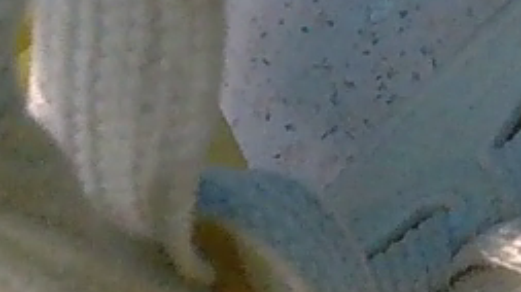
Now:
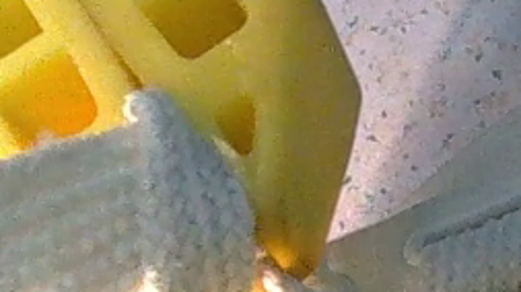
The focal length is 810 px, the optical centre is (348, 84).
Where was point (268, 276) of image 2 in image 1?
moved
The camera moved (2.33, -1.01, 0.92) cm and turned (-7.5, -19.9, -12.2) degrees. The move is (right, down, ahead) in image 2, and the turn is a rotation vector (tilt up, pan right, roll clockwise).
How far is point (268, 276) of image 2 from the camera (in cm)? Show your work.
Same point in image 1: it moved, so can't triangulate
Estimated depth ≈ 8.9 cm
